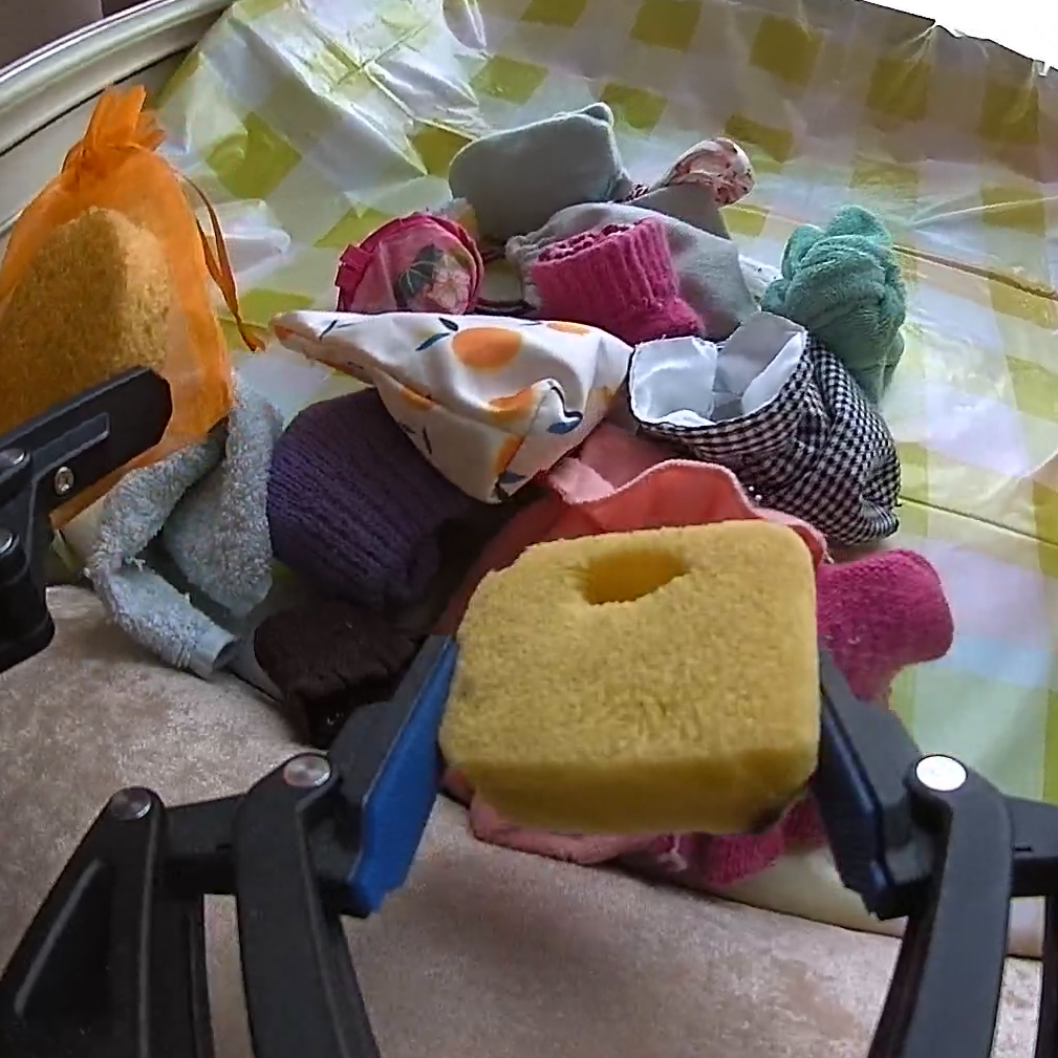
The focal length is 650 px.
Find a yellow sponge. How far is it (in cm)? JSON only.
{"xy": [637, 683], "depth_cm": 9.6}
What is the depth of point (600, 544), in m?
0.12
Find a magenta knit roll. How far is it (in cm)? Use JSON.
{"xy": [613, 276], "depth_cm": 24.1}
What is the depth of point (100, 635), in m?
0.17
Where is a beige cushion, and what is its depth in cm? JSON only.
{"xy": [578, 1029], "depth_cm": 9.1}
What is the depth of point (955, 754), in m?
0.18
